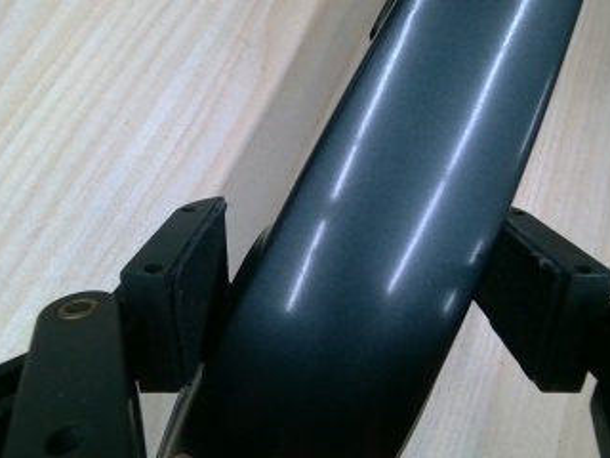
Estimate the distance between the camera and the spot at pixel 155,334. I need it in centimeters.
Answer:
approx. 7.2 centimeters
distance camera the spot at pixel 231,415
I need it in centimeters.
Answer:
approx. 8.1 centimeters
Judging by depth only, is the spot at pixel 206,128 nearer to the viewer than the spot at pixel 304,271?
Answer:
nope
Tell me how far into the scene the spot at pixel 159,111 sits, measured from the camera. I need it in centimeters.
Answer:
approx. 15.6 centimeters
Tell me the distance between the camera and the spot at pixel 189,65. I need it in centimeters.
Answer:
approx. 16.3 centimeters
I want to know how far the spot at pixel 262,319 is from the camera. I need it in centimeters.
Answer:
approx. 8.1 centimeters
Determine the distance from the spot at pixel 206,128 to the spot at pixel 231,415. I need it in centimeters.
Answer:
approx. 10.8 centimeters
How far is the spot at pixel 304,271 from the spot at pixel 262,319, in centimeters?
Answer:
approx. 1.2 centimeters
